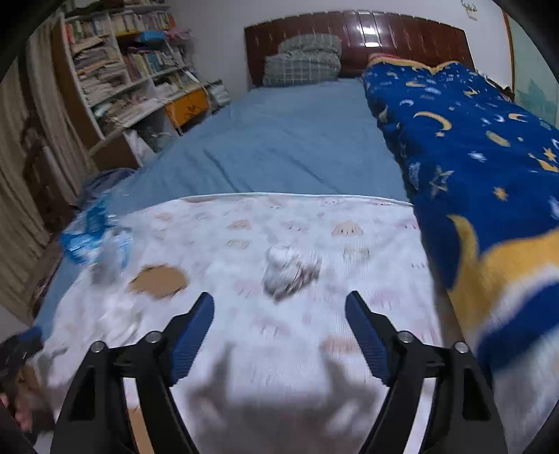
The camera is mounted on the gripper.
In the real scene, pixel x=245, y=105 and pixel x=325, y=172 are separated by 75.7 cm, point to point.
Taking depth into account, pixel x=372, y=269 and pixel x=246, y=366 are 15.9 cm apart.
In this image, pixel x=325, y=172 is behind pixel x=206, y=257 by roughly 9.7 cm.
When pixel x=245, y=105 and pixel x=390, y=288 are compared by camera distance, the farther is pixel x=245, y=105.
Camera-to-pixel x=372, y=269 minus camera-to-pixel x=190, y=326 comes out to 13.6 cm.
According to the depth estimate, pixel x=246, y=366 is 16.4 cm from the camera.
